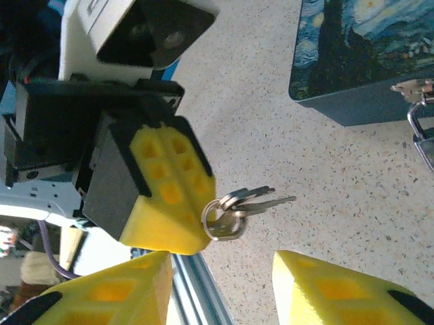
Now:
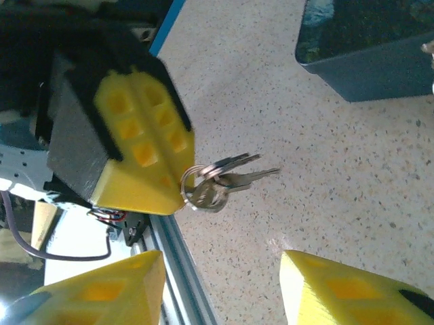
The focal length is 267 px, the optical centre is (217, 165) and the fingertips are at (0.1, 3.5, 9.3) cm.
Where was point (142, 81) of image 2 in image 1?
[169, 134]
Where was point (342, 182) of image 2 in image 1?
[341, 200]
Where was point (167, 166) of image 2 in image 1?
[190, 204]
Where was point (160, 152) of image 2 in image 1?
[184, 192]
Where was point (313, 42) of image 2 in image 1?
[303, 82]
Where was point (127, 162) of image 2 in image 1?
[155, 198]
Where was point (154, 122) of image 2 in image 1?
[179, 166]
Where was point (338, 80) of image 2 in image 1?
[331, 110]
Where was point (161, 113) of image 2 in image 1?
[185, 160]
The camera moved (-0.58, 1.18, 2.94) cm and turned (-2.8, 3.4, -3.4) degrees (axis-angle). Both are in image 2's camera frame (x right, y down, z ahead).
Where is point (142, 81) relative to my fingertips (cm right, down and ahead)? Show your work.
Same point in image 1: (169, 134)
Lens distortion: small
Without the rotation = (169, 134) rotated by (2.8, -3.4, 3.4) degrees = (154, 117)
Parallax in y = 117 - 81 = 36 px
Pixels from centre = 117 - 165 = -48 px
Depth = (focal length * move down - pixels from centre * move ahead) / parallax = (267 * 1.18 - (-48) * 2.94) / 36 = (315.06 - (-141.12)) / 36 = 456.18 / 36 = 12.7 cm
Right of the camera = (x - centre x) * depth / focal length = (142 - 217) * 12.7 / 267 = -3.6 cm
Down from the camera = (y - centre y) * depth / focal length = (81 - 165) * 12.7 / 267 = -4.0 cm
Offset = (right, down, depth) - fingertips = (-3.6, -4.0, 12.7) - (0.1, 3.5, 9.3) = (-3.7, -7.5, 3.4) cm
If I closed now, would that point be between the fingertips? no
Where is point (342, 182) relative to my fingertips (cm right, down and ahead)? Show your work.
Same point in image 1: (341, 200)
Lens distortion: small
Without the rotation = (341, 200) rotated by (2.8, -3.4, 3.4) degrees = (320, 193)
Parallax in x = 320 - 342 = -22 px
Pixels from centre = 320 - 217 = 103 px
Depth = (focal length * move right - pixels from centre * move ahead) / parallax = (267 * (-0.58) - 103 * 2.94) / (-22) = (-154.86 - 302.82) / (-22) = -457.68 / (-22) = 20.8 cm
Right of the camera = (x - centre x) * depth / focal length = (342 - 217) * 20.8 / 267 = 9.7 cm
Down from the camera = (y - centre y) * depth / focal length = (182 - 165) * 20.8 / 267 = 1.3 cm
Offset = (right, down, depth) - fingertips = (9.7, 1.3, 20.8) - (0.1, 3.5, 9.3) = (9.6, -2.2, 11.5) cm
If I closed now, would that point be between the fingertips? no
